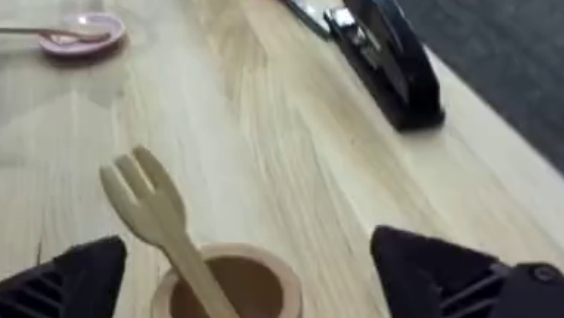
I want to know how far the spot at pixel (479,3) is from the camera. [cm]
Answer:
251.4
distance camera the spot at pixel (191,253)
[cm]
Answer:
21.0
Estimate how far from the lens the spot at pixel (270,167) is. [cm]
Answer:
35.6
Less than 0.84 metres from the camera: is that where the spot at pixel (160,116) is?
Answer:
yep
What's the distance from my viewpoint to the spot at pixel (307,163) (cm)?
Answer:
35.8
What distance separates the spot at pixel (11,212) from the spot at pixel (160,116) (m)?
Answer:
0.129
